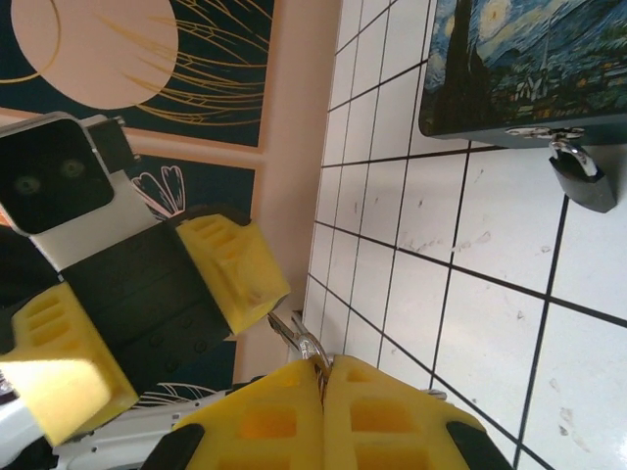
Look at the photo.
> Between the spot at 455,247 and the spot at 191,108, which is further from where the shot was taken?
the spot at 191,108
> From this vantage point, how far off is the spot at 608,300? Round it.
about 21 centimeters
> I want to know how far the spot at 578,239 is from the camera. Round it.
about 23 centimeters
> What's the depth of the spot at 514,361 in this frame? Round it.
about 26 centimeters
